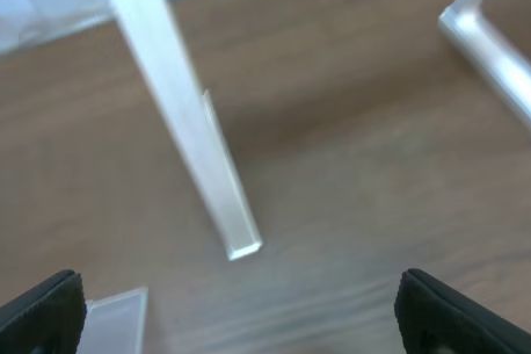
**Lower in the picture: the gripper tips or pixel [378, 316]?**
Pixel [378, 316].

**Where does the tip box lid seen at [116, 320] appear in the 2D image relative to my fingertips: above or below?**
Below.

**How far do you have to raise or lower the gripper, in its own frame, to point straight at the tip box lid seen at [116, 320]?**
Down: 0.188m.

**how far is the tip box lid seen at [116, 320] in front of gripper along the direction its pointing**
About 0.133m.

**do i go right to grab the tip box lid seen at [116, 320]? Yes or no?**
No.

